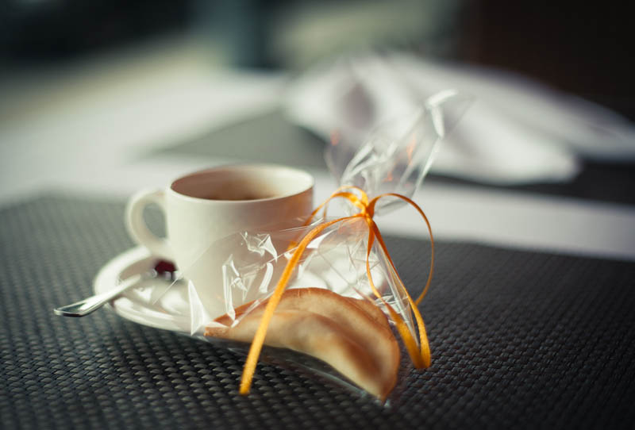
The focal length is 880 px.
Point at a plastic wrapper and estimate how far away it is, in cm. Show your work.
Position in the image: (327, 257)
Opposite edges: (236, 350), (467, 100)
Span in pixels = sqrt((467 - 236)**2 + (350 - 100)**2) = 340 px
Real span ~ 14.0 cm
Depth = focal length * real span / span in pixels = 880 * 14.0 / 340 = 36.2 cm
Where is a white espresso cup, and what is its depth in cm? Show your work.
Position in the image: (219, 213)
Opposite edges: (136, 242), (313, 178)
Span in pixels = sqrt((313 - 136)**2 + (242 - 178)**2) = 188 px
Real span ~ 8.3 cm
Depth = focal length * real span / span in pixels = 880 * 8.3 / 188 = 38.9 cm
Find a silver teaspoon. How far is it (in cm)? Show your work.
Position in the image: (115, 292)
Opposite edges: (56, 314), (174, 266)
Span in pixels = sqrt((174 - 56)**2 + (314 - 266)**2) = 127 px
Real span ~ 5.5 cm
Depth = focal length * real span / span in pixels = 880 * 5.5 / 127 = 38.1 cm
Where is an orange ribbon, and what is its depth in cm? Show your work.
Position in the image: (373, 235)
Opposite edges: (241, 379), (429, 222)
Span in pixels = sqrt((429 - 241)**2 + (379 - 222)**2) = 245 px
Real span ~ 9.6 cm
Depth = focal length * real span / span in pixels = 880 * 9.6 / 245 = 34.5 cm
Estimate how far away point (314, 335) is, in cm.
33.3
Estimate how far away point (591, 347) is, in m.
0.366
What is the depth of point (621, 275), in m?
0.437
